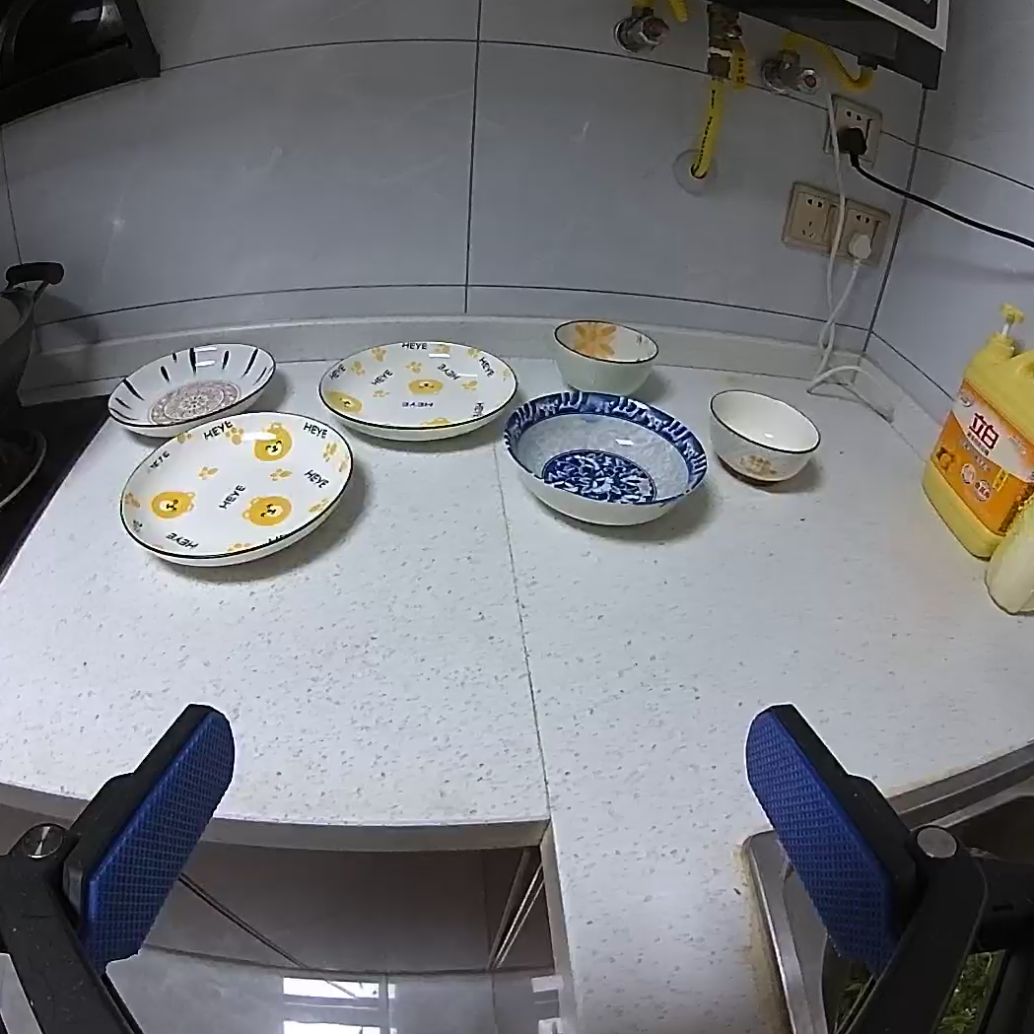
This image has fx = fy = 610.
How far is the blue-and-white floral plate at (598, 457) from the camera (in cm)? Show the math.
Real size ≈ 16.7 cm
Edges: (505, 442), (705, 475)
Size in the image = √((705 − 505)² + (475 − 442)²) = 203 px
Distance = focal length × real size / size in the image = 610 × 16.7 / 203 = 50.2 cm
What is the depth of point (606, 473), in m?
0.517
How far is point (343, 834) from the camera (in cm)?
28.8
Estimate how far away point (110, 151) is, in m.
0.484
